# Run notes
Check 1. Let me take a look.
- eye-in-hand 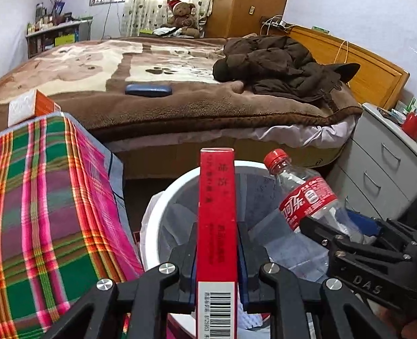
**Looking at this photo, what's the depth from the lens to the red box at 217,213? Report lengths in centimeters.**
8.7

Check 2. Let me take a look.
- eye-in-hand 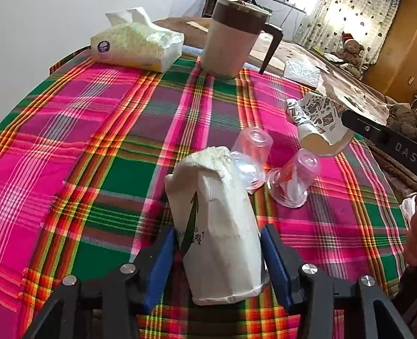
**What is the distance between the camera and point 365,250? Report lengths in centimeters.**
15.8

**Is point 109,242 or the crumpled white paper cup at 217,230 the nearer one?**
crumpled white paper cup at 217,230

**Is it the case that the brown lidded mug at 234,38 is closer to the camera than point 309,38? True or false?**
true

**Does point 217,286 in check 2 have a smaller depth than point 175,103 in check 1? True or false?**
true

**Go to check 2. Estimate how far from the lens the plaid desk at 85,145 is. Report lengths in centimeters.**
15.9

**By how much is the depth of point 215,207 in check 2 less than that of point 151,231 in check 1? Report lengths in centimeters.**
8.7

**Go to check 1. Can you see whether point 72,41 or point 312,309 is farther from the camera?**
point 72,41

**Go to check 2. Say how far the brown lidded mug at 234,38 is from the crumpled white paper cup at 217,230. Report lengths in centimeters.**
28.7

